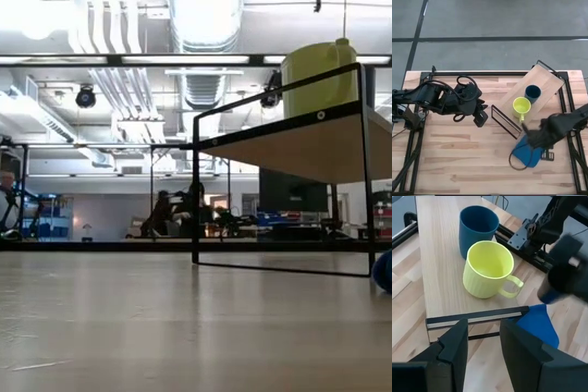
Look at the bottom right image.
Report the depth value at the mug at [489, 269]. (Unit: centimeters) 38.1
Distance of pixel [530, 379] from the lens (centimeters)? 6.8
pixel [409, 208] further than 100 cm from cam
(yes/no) yes
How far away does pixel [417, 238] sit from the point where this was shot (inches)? 23.4
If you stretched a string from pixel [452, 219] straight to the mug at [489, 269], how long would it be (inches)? 8.2
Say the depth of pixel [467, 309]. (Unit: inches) 14.2
